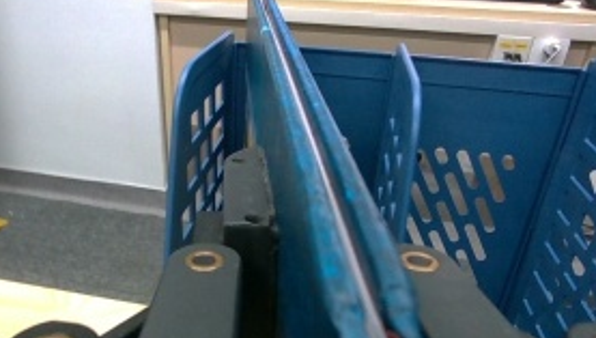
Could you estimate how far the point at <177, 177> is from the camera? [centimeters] 17.1
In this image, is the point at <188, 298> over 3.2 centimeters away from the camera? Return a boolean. True
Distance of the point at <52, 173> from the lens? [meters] 1.594
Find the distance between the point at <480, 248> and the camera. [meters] 0.272
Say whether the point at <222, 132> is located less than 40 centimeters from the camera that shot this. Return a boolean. True
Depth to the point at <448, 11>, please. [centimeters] 129.3
